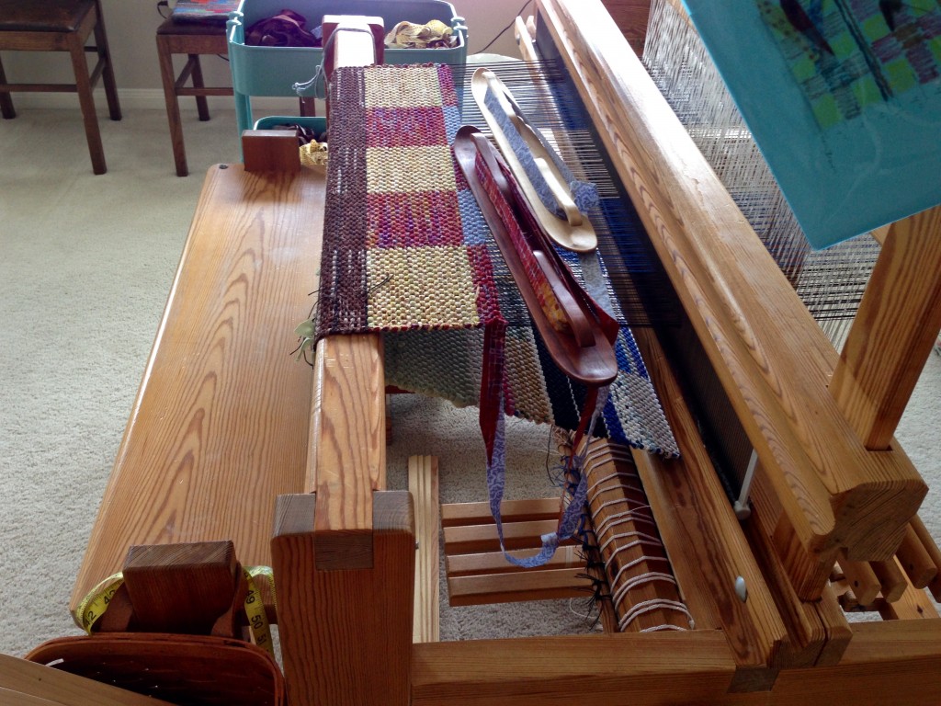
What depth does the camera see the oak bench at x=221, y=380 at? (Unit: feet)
7
